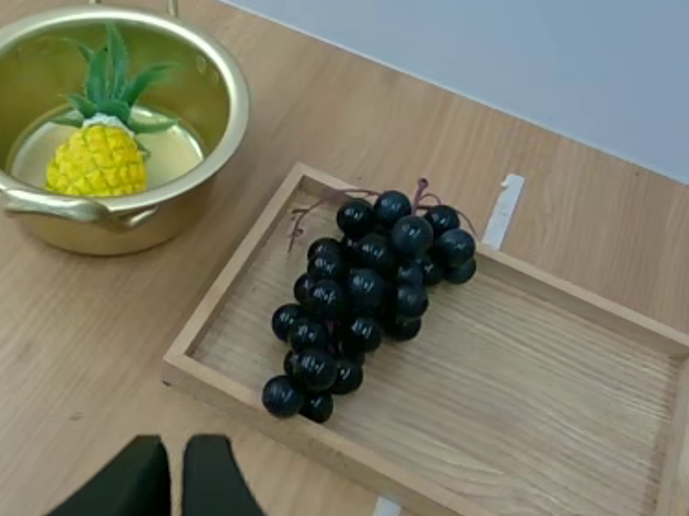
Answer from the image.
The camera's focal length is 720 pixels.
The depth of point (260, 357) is 15 inches.
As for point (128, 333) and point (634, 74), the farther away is point (634, 74).
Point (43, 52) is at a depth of 17 inches.
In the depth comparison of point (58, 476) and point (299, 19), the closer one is point (58, 476).
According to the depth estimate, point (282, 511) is 14 inches from the camera.
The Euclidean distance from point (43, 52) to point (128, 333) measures 7 inches.
